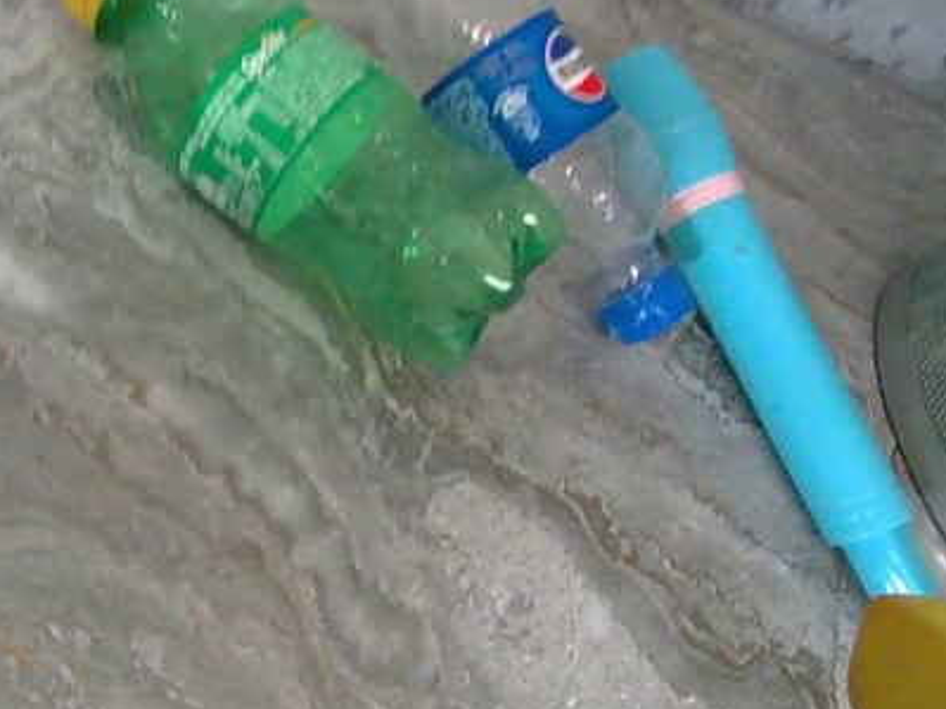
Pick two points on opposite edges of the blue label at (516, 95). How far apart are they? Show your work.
Actual size ≈ 3.9 cm
Edge pixels: (484, 50), (556, 150)
Size in pixels = √((556 − 484)² + (150 − 50)²) = 123 px
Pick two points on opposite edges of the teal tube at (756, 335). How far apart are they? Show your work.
Actual size ≈ 3.2 cm
Edge pixels: (726, 351), (806, 311)
Size in pixels = √((806 − 726)² + (351 − 311)²) = 89 px
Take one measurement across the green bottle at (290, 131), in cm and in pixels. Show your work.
Actual size ≈ 6.0 cm
Edge pixels: (223, 215), (360, 45)
Size in pixels = √((360 − 223)² + (215 − 45)²) = 218 px
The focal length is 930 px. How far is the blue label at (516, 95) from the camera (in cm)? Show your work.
Distance from the camera = focal length × actual size / size in pixels = 930 × 3.9 / 123 = 29.5 cm
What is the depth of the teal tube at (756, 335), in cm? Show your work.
Distance from the camera = focal length × actual size / size in pixels = 930 × 3.2 / 89 = 33.4 cm
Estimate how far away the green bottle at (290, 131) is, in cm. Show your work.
Distance from the camera = focal length × actual size / size in pixels = 930 × 6.0 / 218 = 25.6 cm
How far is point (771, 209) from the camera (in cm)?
43.5
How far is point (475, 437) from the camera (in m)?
0.290
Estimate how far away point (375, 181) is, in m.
0.244
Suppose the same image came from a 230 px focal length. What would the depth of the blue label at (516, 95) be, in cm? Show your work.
Distance from the camera = focal length × actual size / size in pixels = 230 × 3.9 / 123 = 7.3 cm
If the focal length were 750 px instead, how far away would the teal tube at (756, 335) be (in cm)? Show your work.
Distance from the camera = focal length × actual size / size in pixels = 750 × 3.2 / 89 = 27.0 cm
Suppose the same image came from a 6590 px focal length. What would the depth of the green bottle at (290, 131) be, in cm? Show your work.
Distance from the camera = focal length × actual size / size in pixels = 6590 × 6.0 / 218 = 181.4 cm
